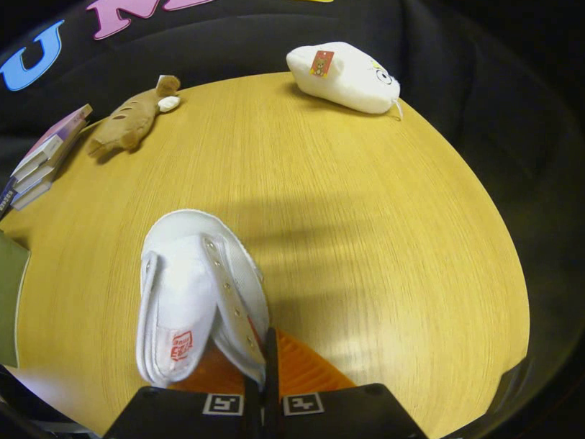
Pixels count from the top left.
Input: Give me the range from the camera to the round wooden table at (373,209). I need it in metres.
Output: 0.221 m
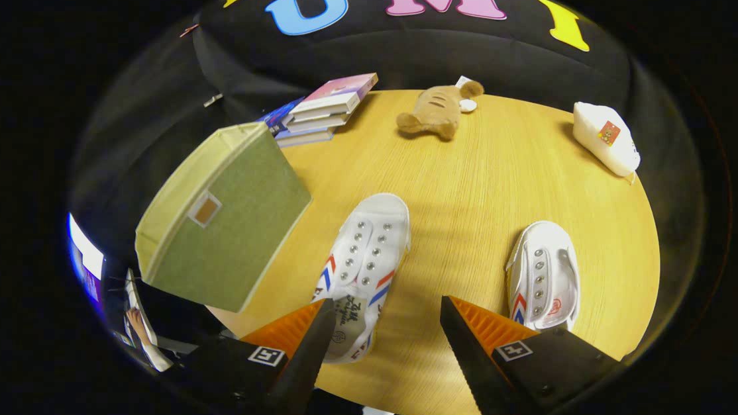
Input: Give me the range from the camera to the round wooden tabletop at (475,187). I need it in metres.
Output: 0.297 m
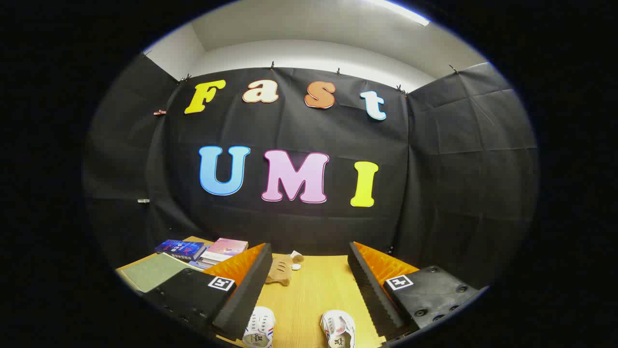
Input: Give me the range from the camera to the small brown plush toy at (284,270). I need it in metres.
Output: 0.506 m
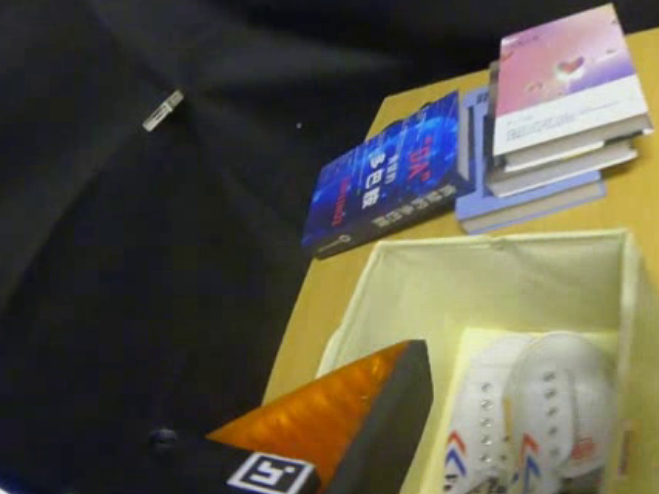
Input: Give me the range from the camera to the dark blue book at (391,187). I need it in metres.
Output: 0.588 m
